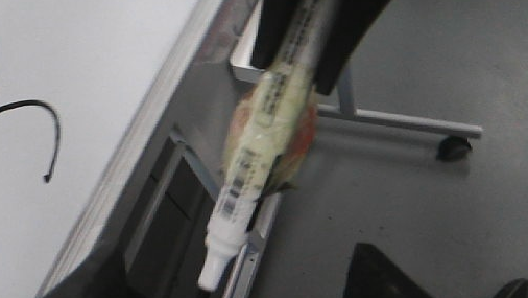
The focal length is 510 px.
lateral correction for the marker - 0.009 metres right
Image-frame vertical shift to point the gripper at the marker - up
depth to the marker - 0.163 metres
